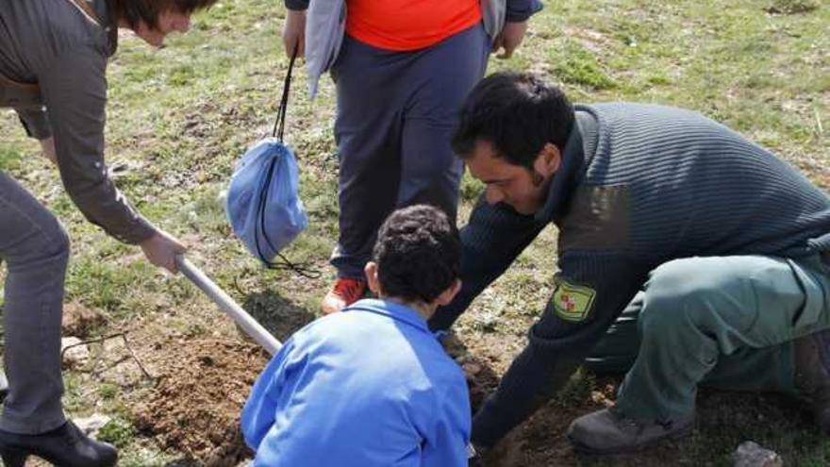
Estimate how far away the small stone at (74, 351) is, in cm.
376.8
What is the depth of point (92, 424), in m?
3.42
